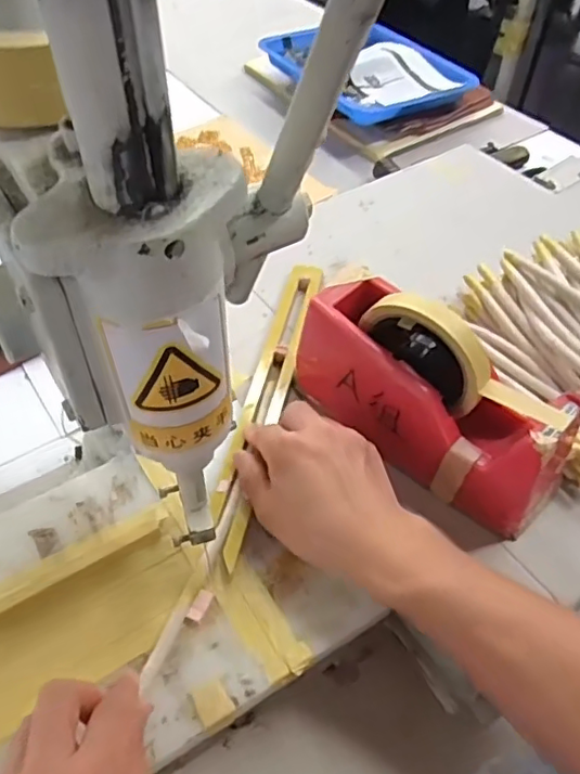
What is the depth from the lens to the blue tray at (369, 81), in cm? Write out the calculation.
Edge pixels: (258, 43), (479, 84)
Actual size parallel to the image plane ~ 33.2 cm
Apparent size = sqrt((479 - 258)**2 + (84 - 43)**2) = 225 px
Focal length ~ 620 px
Distance = focal length * actual size / apparent size = 620 * 33.2 / 225 = 91.5 cm
